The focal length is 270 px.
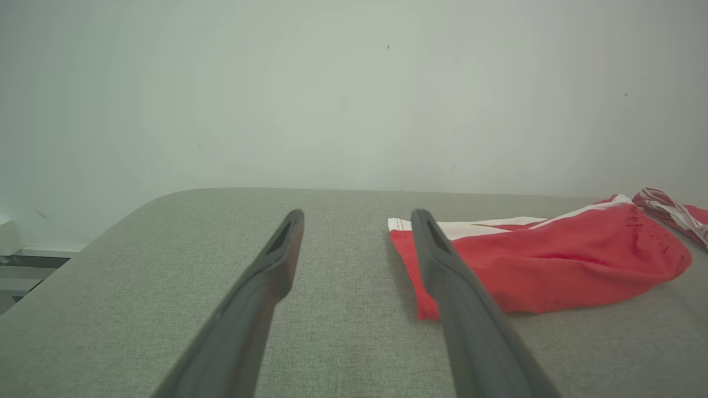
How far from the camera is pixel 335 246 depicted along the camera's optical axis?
0.317 metres

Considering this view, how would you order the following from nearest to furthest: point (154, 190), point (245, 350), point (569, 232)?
point (245, 350), point (569, 232), point (154, 190)

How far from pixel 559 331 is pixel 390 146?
47.7cm

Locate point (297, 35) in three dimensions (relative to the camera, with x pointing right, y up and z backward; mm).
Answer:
(-114, 344, -515)

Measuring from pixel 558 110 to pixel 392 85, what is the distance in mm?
391

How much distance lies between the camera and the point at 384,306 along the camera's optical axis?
245 mm

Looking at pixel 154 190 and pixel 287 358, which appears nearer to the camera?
pixel 287 358

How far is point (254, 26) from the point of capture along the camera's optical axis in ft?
1.654

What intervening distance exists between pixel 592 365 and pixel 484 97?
53.8 cm

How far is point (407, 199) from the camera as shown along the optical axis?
44.7 centimetres

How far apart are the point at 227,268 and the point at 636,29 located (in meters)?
0.905

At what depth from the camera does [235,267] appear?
0.285 m

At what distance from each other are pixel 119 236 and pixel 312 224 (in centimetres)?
26.1

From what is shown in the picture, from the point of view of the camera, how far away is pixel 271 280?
0.254ft

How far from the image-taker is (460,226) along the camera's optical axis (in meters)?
0.338

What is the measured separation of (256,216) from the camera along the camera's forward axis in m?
0.379

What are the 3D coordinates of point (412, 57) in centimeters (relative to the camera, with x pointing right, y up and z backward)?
(11.6, 31.3, -54.1)

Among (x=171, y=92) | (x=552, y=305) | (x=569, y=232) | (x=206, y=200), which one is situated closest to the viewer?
(x=552, y=305)

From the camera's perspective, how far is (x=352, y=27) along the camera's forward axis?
514mm

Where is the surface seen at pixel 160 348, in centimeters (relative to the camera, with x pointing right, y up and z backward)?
(-15.5, -11.0, -20.4)

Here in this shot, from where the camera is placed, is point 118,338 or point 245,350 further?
point 118,338

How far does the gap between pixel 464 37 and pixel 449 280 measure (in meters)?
0.616

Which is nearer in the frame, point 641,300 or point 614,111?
point 641,300
